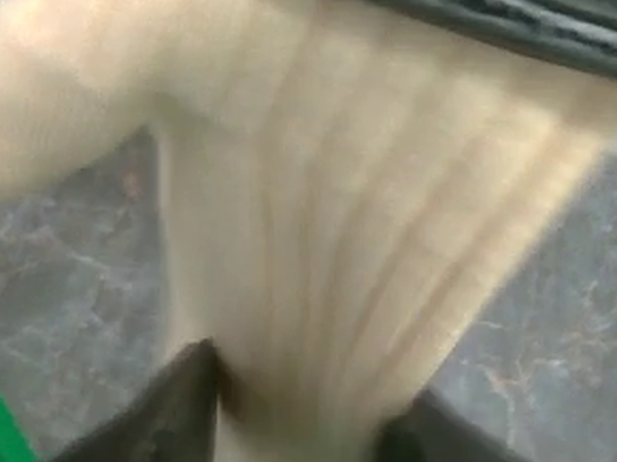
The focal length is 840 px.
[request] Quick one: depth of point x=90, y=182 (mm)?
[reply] I'd estimate 511 millimetres.
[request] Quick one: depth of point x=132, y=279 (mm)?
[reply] I'd estimate 486 millimetres.
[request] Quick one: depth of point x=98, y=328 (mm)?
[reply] I'd estimate 465 millimetres.
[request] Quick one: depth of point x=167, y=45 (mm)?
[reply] I'd estimate 85 millimetres.
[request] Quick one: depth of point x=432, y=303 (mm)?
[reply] I'd estimate 92 millimetres.
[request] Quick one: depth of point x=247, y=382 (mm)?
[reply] I'd estimate 120 millimetres.
